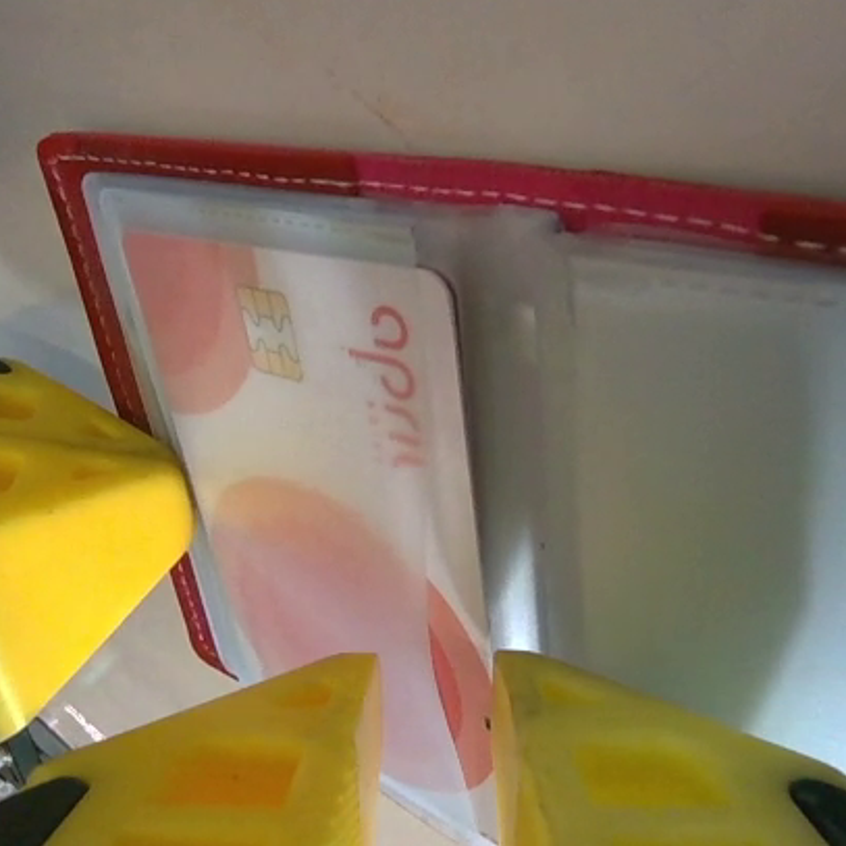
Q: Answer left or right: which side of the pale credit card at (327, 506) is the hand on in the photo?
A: Right
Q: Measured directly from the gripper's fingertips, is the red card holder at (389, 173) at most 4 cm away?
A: Nope
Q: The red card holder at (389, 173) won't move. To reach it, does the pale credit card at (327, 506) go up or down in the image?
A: Up
